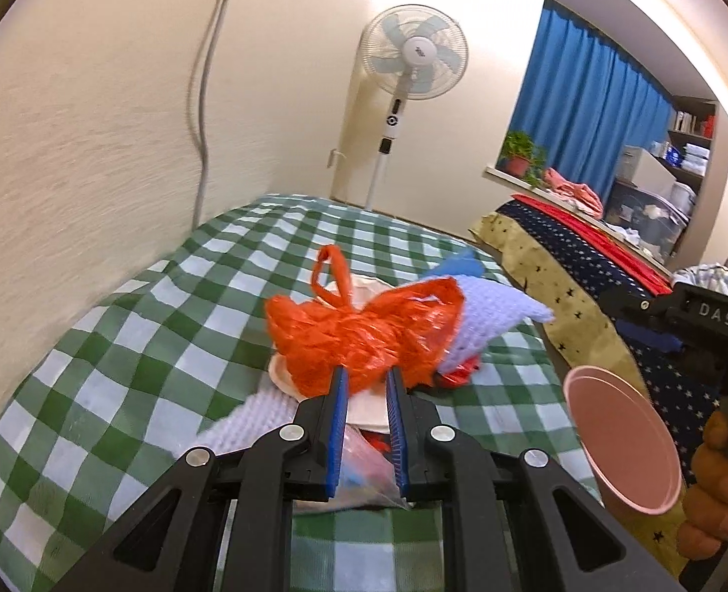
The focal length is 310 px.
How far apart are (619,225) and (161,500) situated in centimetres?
276.4

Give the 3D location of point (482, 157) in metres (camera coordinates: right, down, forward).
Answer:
(0.612, -0.719, 1.394)

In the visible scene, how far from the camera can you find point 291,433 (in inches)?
2.97

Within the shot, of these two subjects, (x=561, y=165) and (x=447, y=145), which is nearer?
(x=447, y=145)

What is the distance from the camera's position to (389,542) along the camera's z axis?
0.129 metres

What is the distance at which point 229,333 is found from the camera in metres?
0.231

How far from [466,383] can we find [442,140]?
142.8cm

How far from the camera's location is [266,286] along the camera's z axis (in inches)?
11.73

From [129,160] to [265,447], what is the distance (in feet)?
0.889

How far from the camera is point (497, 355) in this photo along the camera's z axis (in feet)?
0.981

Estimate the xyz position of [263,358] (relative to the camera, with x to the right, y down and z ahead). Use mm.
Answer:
(-77, 47, 223)

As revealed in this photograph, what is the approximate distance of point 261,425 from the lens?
0.157m

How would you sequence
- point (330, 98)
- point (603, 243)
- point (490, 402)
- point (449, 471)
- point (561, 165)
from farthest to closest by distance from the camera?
1. point (561, 165)
2. point (330, 98)
3. point (603, 243)
4. point (490, 402)
5. point (449, 471)

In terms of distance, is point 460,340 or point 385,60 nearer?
point 460,340

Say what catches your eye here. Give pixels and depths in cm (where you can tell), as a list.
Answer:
- clear bag [368, 464]
- orange plastic bag [364, 332]: 18.0 cm
- green-checked table [119, 372]: 15.3 cm
- white foam net sleeve [498, 317]

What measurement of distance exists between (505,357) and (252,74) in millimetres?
493

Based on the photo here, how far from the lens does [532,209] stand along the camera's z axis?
888mm

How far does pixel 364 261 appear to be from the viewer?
42.7cm
